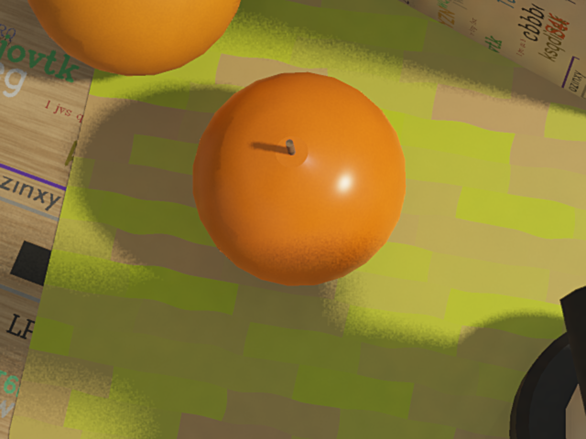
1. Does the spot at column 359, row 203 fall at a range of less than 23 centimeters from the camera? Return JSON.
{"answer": false}
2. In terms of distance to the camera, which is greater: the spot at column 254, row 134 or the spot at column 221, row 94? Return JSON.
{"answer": "spot at column 221, row 94"}
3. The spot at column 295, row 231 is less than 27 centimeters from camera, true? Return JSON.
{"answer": false}
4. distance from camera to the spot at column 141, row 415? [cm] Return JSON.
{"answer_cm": 49.0}
